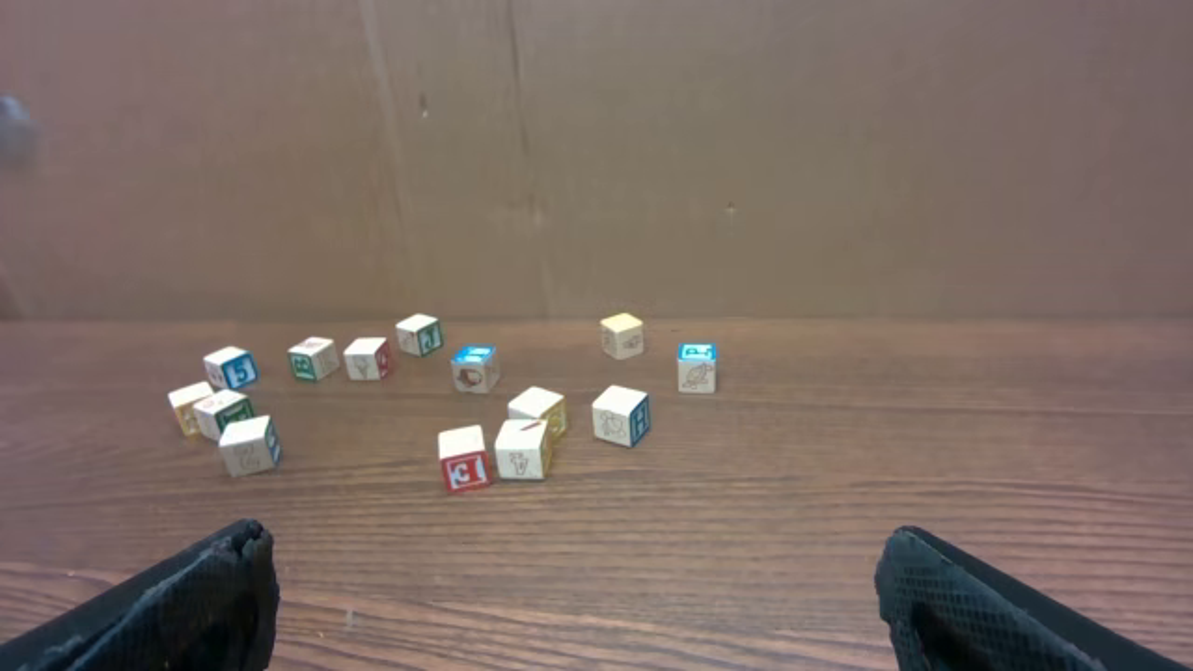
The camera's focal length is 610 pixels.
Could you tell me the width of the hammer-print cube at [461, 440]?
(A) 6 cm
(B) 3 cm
(B) 3 cm
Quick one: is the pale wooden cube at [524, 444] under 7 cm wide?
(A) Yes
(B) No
(A) Yes
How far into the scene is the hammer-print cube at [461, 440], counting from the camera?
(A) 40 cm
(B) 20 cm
(A) 40 cm
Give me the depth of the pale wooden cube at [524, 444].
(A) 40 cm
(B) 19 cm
(A) 40 cm
